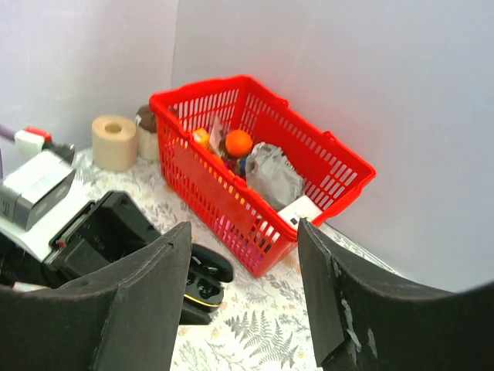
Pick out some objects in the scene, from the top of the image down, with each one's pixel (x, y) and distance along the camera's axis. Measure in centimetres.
yellow object: [200, 136], 80.1 cm
beige tape roll: [114, 137], 73.3 cm
orange ball: [238, 144], 83.6 cm
beige tape roll: [147, 146], 81.4 cm
clear plastic bag: [268, 171], 73.3 cm
red plastic basket: [334, 176], 75.3 cm

